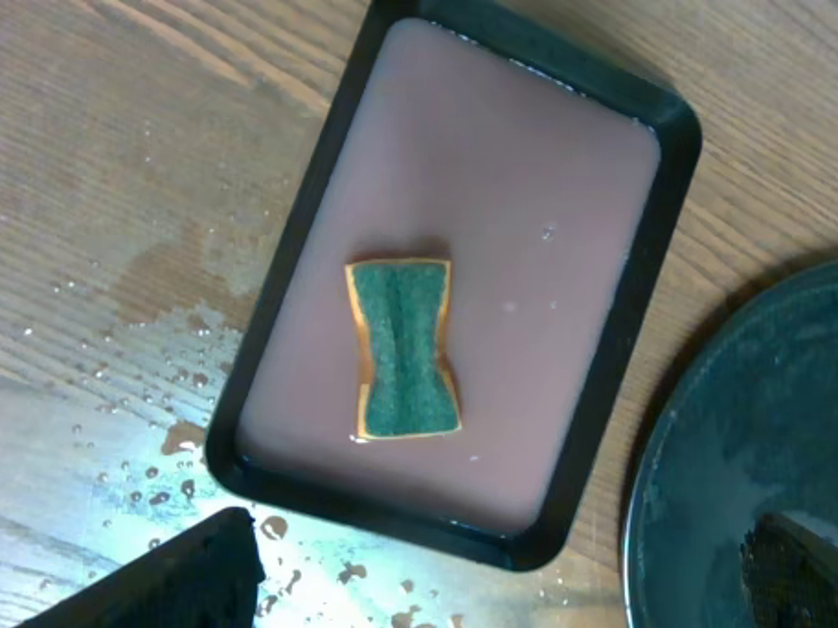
The gap between the jaw tips and the green sponge at <397, 287> is about 0.221 meters.
